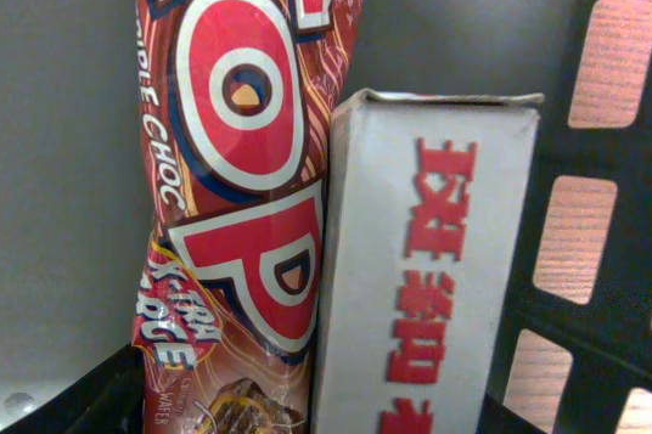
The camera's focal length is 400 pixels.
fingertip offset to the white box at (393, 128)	Right by 17 millimetres, up by 59 millimetres, back by 17 millimetres
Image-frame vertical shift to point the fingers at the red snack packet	Up
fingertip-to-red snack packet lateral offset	Left by 4 millimetres
